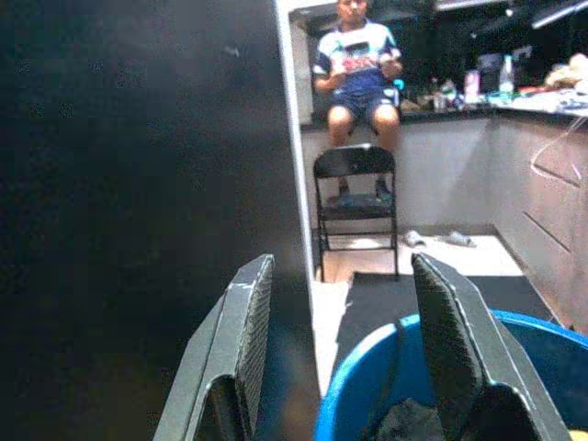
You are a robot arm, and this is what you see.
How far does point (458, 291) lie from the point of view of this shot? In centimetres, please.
8.4 cm
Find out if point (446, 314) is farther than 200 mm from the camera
No
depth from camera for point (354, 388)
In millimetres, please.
338 mm
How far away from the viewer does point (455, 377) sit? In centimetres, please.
7.4 cm
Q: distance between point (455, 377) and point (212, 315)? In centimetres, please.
5.1 cm
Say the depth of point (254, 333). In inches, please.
3.2 in
